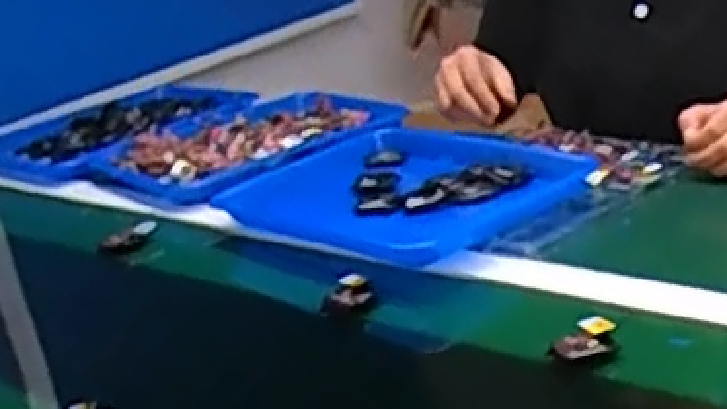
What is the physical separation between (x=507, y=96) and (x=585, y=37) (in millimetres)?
118

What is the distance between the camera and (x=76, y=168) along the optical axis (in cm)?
139.9

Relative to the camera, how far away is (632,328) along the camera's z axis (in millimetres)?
790

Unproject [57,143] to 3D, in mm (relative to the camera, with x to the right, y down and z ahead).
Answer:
(-381, -74, 1530)

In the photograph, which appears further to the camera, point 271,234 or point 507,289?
point 271,234

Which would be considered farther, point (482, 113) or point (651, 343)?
point (482, 113)

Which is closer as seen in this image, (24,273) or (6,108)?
(24,273)

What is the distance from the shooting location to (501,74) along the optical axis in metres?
1.183

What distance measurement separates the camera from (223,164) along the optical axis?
1.273 m

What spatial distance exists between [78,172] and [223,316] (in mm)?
486

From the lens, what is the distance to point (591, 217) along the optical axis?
0.997 m

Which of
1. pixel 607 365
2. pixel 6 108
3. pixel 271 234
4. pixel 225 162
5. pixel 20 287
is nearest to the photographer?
pixel 607 365

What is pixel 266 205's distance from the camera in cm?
115.1

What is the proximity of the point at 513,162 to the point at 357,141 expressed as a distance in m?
0.174

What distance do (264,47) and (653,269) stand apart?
61.94 inches

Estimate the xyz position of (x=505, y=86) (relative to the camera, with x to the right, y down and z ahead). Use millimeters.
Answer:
(145, -119, 1182)

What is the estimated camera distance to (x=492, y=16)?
4.489ft

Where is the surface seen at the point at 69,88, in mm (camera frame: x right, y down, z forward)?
(-498, -194, 2086)

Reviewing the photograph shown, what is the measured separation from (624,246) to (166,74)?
1430mm

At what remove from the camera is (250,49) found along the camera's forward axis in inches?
95.29

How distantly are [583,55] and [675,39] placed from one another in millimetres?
99

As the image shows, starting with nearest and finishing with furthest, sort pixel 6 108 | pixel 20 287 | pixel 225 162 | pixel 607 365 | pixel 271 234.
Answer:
pixel 607 365 < pixel 271 234 < pixel 225 162 < pixel 20 287 < pixel 6 108

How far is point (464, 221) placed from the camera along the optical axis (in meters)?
1.030
